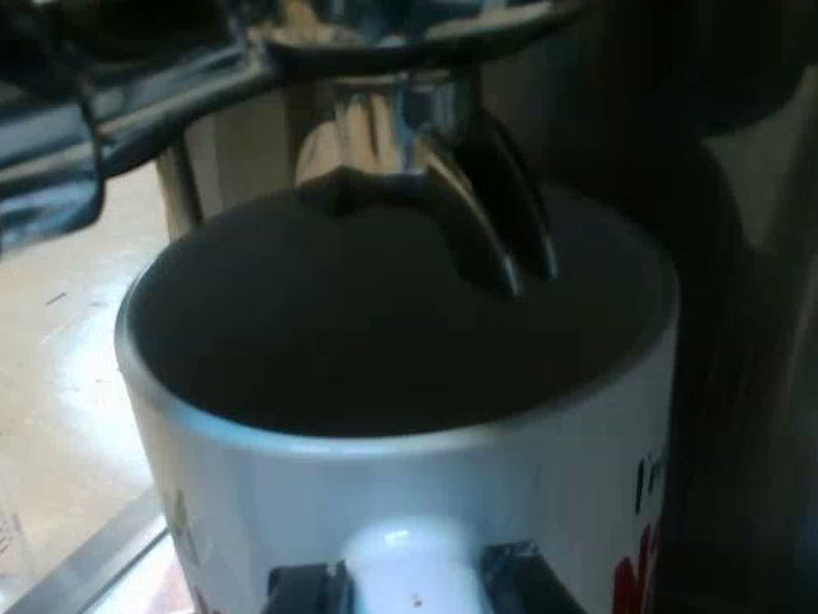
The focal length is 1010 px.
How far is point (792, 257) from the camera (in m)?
0.166
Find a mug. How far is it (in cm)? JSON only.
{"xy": [298, 445], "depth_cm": 12.0}
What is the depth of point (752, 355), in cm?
17.9
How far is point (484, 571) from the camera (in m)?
0.111
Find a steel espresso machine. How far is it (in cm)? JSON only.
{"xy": [356, 142], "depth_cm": 13.6}
